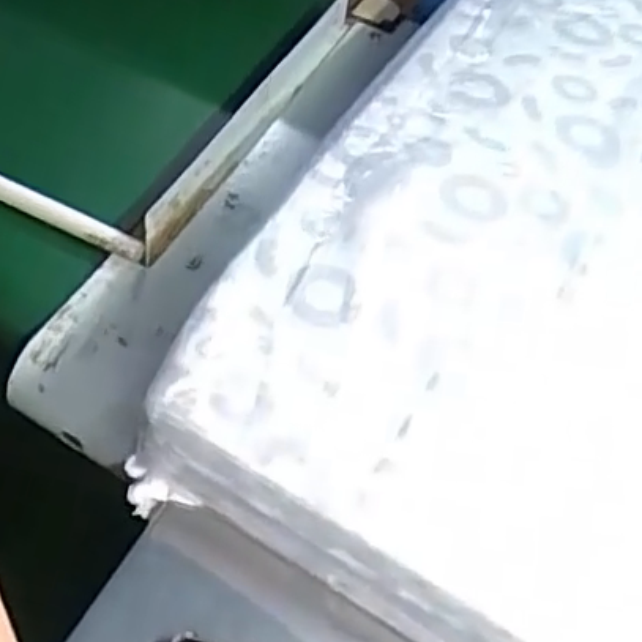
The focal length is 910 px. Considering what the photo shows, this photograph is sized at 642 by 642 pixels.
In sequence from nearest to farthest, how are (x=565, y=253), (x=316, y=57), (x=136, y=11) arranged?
(x=565, y=253)
(x=316, y=57)
(x=136, y=11)

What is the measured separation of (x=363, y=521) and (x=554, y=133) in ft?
1.22

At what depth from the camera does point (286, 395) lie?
525 mm

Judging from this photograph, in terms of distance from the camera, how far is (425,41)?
2.513ft

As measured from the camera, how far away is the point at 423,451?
0.53 metres

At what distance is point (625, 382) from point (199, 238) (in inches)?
14.28

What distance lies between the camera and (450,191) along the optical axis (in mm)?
660

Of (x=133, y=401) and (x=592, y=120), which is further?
(x=592, y=120)

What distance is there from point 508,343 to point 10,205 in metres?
0.44

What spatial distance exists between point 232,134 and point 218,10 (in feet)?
1.04

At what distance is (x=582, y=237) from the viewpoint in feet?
2.12

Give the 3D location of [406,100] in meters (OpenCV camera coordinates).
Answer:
(0.067, -0.175, 0.720)

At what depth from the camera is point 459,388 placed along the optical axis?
1.849 ft

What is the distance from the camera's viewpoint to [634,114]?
0.75 metres

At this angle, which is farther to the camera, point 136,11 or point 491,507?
point 136,11

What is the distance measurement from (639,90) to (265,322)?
16.34 inches

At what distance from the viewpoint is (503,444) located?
54.2cm

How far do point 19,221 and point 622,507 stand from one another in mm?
512

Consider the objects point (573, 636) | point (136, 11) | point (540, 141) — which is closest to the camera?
point (573, 636)

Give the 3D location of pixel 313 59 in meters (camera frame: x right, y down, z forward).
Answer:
(-0.008, -0.278, 0.951)

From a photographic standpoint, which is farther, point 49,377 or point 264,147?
point 264,147

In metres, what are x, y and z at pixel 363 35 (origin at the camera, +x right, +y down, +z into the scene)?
(0.048, -0.316, 0.993)

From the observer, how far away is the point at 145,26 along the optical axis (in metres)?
1.10
